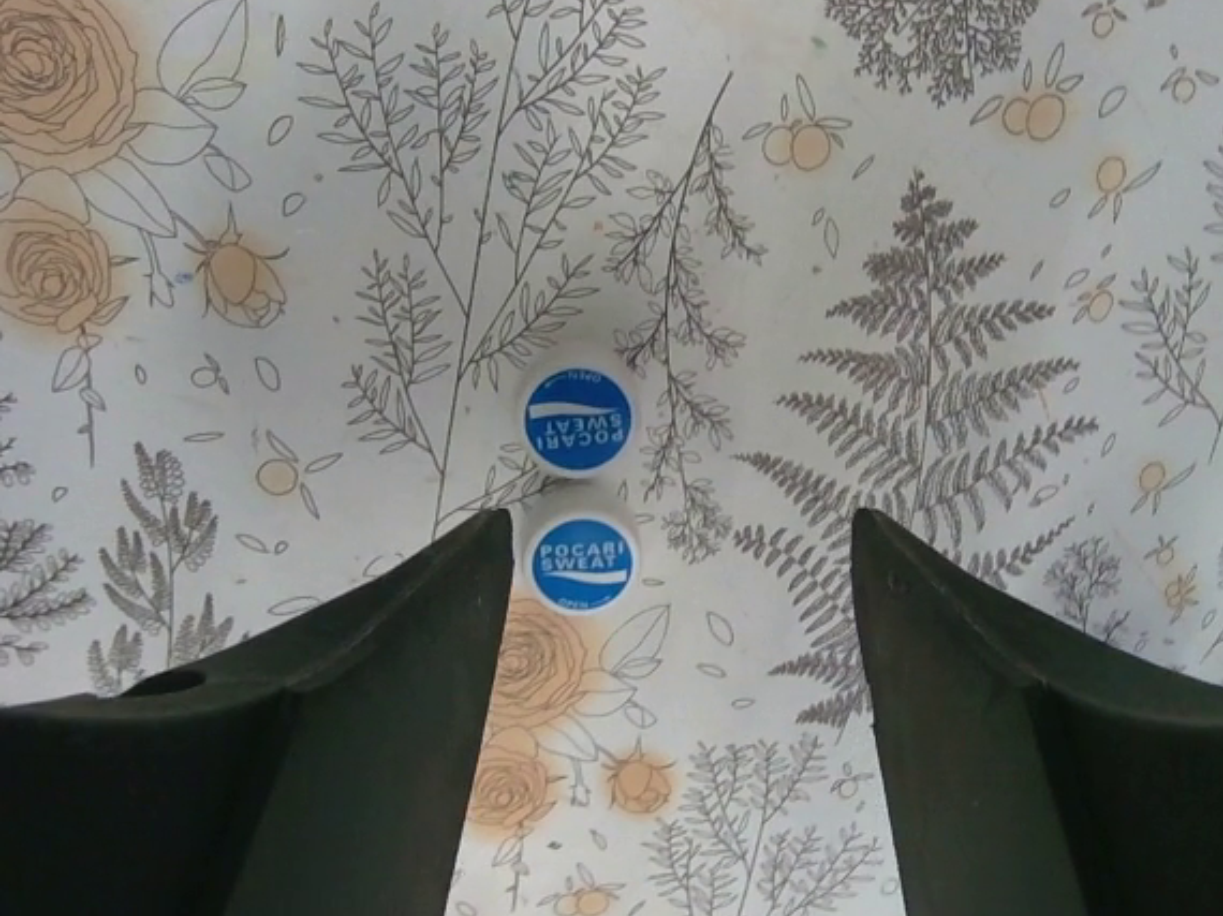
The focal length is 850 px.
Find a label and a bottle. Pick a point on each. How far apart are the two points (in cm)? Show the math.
Label: at (584, 558), depth ≈ 20.4 cm
Bottle: at (580, 415), depth ≈ 19.4 cm
Gap in the image plane ≈ 3.5 cm
Depth gap = 20.4 - 19.4 = 1.0 cm
Distance = √(gap in the image plane² + depth gap²) = √(3.5² + 1.0²) = 3.6 cm
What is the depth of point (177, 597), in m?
0.207
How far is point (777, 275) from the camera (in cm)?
20.7
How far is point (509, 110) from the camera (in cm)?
18.6
